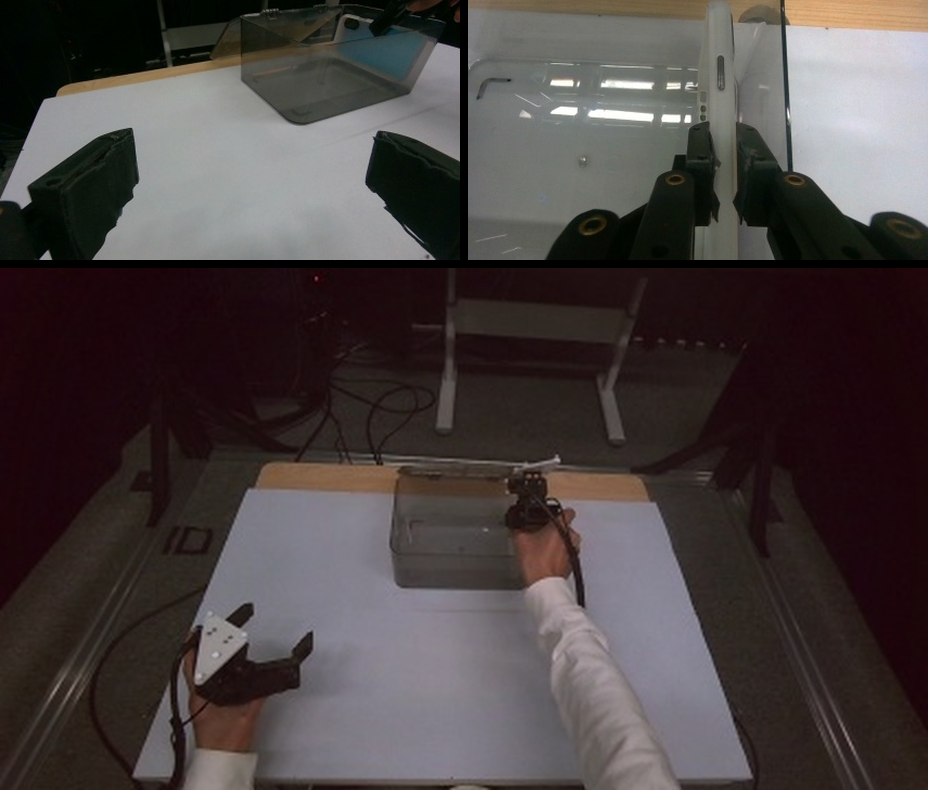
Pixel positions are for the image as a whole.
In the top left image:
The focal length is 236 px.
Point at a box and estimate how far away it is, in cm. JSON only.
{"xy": [303, 92], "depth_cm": 26.7}
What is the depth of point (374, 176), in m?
0.09
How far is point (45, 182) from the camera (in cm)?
5.3
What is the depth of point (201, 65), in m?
0.49
